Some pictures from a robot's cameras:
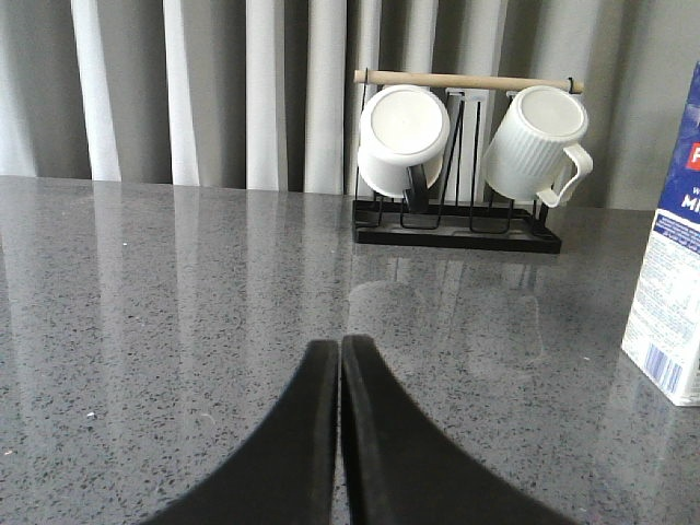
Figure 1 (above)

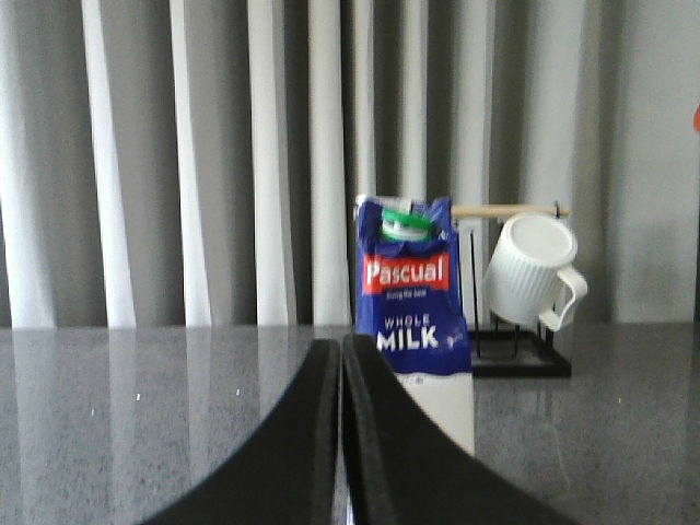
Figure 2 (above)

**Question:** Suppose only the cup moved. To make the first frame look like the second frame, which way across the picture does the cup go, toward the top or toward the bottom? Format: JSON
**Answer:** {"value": "toward the bottom"}

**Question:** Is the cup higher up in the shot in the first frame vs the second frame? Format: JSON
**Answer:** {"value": "yes"}

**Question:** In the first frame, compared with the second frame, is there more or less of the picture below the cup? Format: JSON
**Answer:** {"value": "more"}

